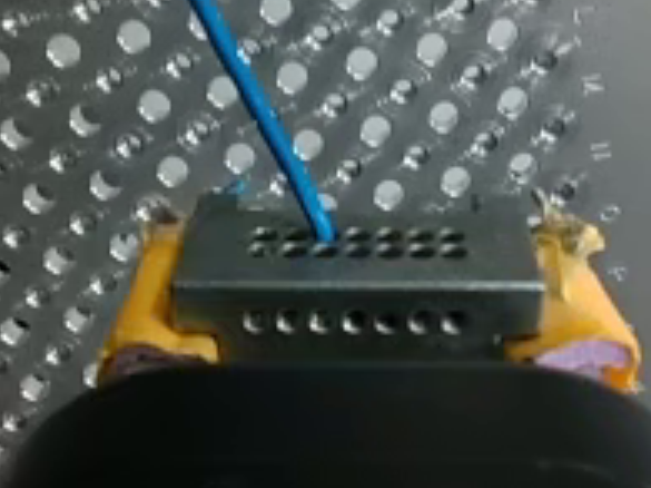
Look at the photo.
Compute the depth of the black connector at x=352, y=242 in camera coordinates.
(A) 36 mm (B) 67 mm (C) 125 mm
(C)

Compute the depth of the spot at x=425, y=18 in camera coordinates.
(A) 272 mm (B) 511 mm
(A)

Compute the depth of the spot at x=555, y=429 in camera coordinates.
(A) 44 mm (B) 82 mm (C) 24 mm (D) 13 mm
(B)

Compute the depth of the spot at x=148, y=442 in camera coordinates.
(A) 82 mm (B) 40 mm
(A)

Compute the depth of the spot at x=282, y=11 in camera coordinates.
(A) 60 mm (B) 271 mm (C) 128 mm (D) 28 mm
(B)

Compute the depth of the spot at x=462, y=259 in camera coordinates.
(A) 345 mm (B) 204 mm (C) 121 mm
(C)

